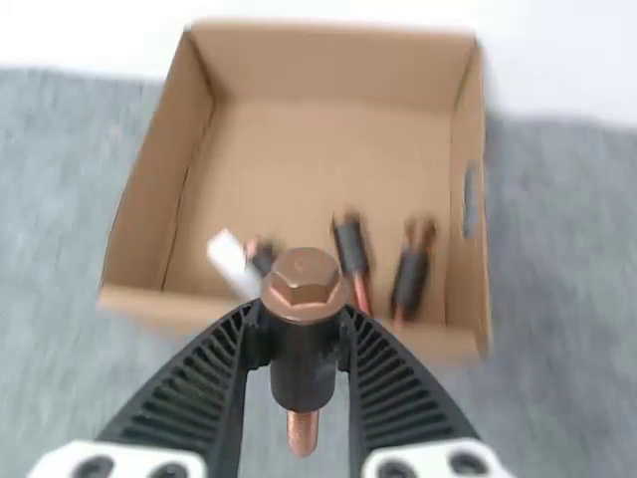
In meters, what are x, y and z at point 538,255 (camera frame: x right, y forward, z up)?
(0.141, 0.301, -0.011)

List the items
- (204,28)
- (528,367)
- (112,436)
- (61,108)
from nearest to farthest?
(112,436), (528,367), (204,28), (61,108)

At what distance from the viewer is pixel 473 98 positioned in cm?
29.1

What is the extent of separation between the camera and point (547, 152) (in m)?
0.337

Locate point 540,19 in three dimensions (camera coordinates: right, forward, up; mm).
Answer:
(133, 281, 137)

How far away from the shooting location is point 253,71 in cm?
32.5

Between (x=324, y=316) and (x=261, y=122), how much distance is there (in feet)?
0.898

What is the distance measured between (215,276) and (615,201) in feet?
0.929

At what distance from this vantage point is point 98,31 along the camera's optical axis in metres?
0.337

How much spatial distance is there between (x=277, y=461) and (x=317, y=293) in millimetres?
184

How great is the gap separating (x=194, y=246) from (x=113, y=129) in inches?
5.09

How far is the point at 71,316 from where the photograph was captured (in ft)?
0.961

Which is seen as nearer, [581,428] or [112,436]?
[112,436]

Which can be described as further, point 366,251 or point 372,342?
point 366,251

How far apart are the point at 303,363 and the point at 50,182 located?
0.309 m

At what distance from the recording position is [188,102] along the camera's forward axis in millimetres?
309

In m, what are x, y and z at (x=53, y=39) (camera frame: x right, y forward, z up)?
(-0.213, 0.348, 0.155)

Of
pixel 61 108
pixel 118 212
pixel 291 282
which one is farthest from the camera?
pixel 61 108

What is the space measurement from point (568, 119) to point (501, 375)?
20.8cm

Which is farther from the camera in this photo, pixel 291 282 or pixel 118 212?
pixel 118 212

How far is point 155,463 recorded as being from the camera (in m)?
0.072

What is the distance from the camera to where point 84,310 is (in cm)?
29.5

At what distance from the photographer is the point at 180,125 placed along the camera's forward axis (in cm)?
30.1
